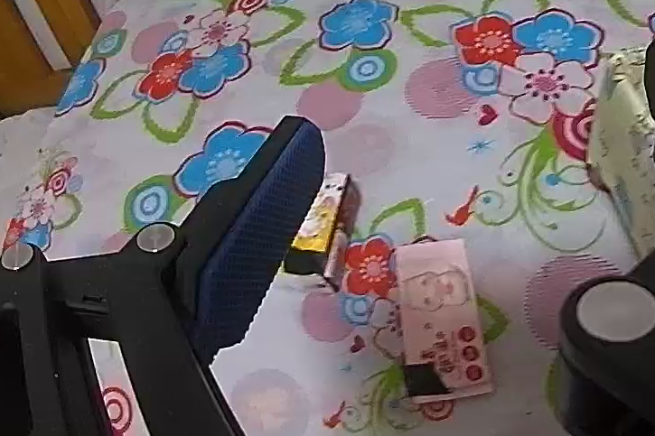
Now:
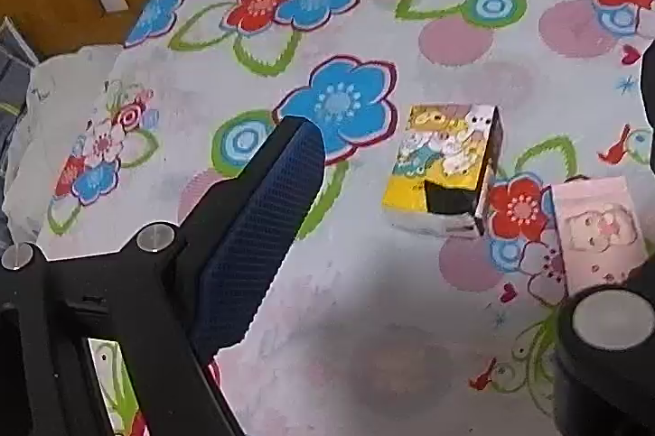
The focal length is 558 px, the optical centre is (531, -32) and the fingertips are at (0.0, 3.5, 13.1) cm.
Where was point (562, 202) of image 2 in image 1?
[404, 263]
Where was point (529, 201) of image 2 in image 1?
[380, 261]
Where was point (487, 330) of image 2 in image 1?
[337, 377]
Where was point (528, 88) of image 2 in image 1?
[389, 150]
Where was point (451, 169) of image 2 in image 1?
[305, 232]
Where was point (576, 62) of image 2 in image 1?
[436, 124]
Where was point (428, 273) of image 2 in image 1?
[291, 324]
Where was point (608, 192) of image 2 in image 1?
[448, 254]
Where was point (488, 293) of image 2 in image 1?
[340, 344]
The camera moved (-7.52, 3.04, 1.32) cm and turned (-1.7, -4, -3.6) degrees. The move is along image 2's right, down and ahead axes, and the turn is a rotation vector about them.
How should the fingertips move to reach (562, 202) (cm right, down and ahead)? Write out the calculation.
Match in image 1: (404, 263)
Lens distortion: too large to triangulate
Depth by eye ≈ 26.1 cm
Right of the camera ≈ 1.5 cm
Down from the camera ≈ 11.7 cm
From the fingertips = (right, down, depth) - fingertips = (1.5, 11.7, 26.1) - (0.0, 3.5, 13.1) = (1.5, 8.2, 13.0) cm
Would the fingertips close on that exact spot? no
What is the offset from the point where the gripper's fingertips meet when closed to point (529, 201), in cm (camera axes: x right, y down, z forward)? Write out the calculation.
Match in image 1: (380, 261)
Lens distortion: too large to triangulate
Depth by eye ≈ 27.4 cm
Right of the camera ≈ -0.1 cm
Down from the camera ≈ 12.2 cm
From the fingertips = (right, down, depth) - fingertips = (-0.1, 12.2, 27.4) - (0.0, 3.5, 13.1) = (-0.1, 8.7, 14.3) cm
Would the fingertips close on that exact spot? no
